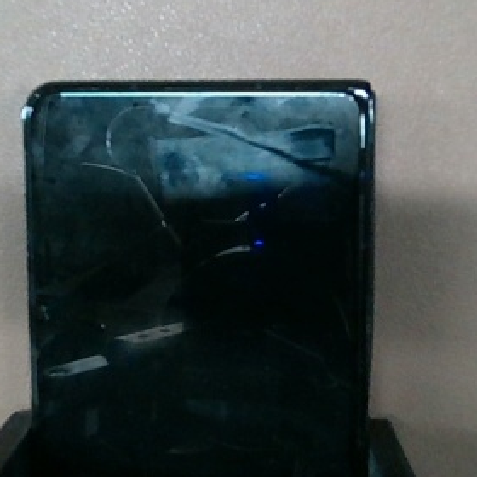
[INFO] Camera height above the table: 141 mm
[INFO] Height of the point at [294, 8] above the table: 0 mm
